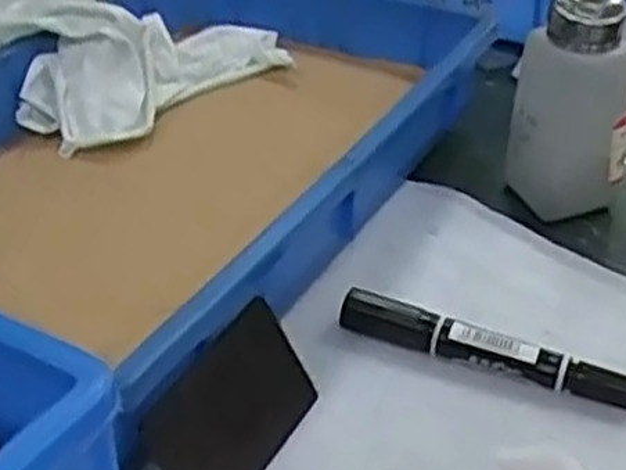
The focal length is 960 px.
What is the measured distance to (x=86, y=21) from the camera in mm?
564

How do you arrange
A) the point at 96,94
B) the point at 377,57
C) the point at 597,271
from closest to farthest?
1. the point at 597,271
2. the point at 96,94
3. the point at 377,57

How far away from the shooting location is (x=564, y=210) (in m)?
0.547

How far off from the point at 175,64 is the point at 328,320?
8.67 inches

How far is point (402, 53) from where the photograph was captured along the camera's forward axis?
2.017 feet

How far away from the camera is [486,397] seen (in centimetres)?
43.7

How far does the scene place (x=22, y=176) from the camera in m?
0.545

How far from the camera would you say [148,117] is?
1.821 ft

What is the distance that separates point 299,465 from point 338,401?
40 mm

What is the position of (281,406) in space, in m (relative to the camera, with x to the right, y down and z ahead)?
(-0.013, 0.075, 0.421)

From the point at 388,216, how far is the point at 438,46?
0.139 metres

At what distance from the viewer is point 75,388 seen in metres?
0.319

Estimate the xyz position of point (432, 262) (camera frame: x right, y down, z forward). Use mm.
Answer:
(63, 15, 505)

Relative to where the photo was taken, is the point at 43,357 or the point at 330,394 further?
the point at 330,394

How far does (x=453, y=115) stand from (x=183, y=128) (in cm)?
16.5

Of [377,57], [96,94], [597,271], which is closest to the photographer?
[597,271]

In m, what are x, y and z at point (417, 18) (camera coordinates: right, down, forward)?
(0.065, -0.135, 0.598)

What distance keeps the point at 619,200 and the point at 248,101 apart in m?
0.233

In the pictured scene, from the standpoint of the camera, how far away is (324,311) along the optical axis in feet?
1.566

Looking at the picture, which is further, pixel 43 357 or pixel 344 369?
pixel 344 369

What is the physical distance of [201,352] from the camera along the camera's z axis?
0.397m

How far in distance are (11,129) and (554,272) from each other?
315 mm
